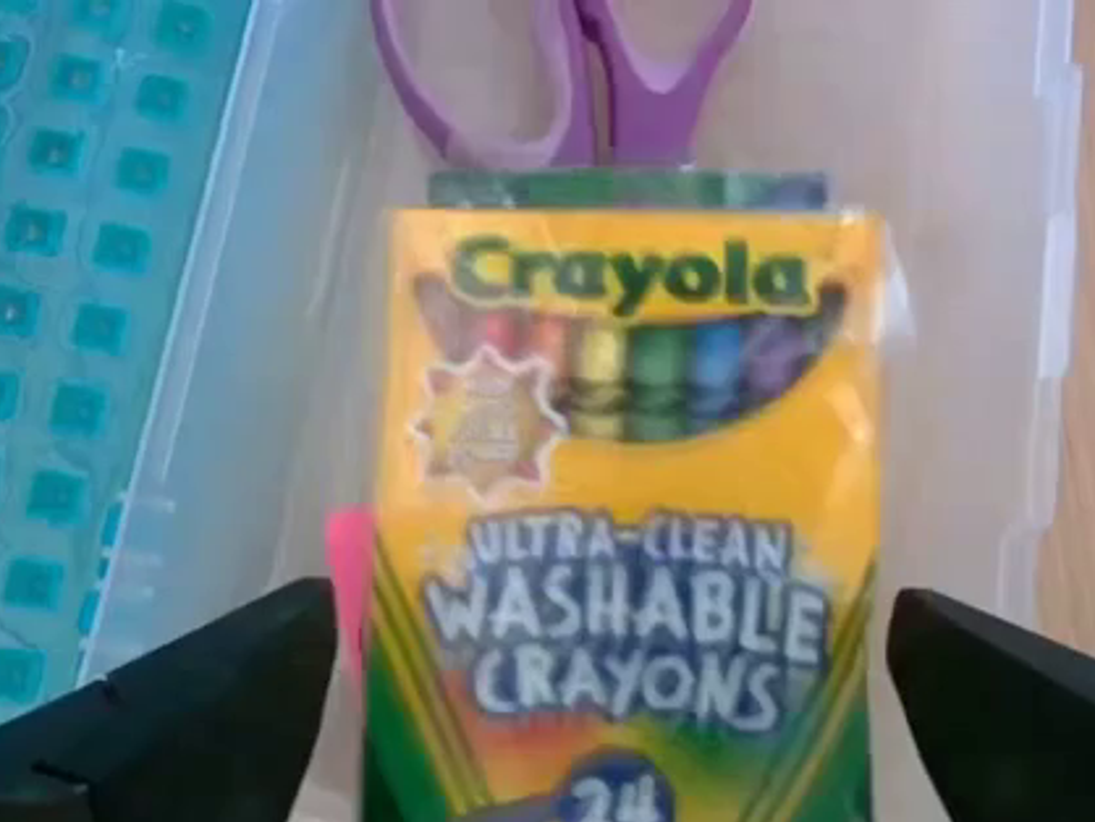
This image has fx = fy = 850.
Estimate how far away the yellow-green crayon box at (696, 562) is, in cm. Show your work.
Physical size ≈ 6.8 cm
Endpoints: (376, 557), (874, 566)
Size in the image = √((874 - 376)² + (566 - 557)²) = 498 px
Depth = focal length × physical size / size in the image = 850 × 6.8 / 498 = 11.6 cm
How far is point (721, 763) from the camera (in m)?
0.112
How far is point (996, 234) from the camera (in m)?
0.162
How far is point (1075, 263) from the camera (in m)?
0.160
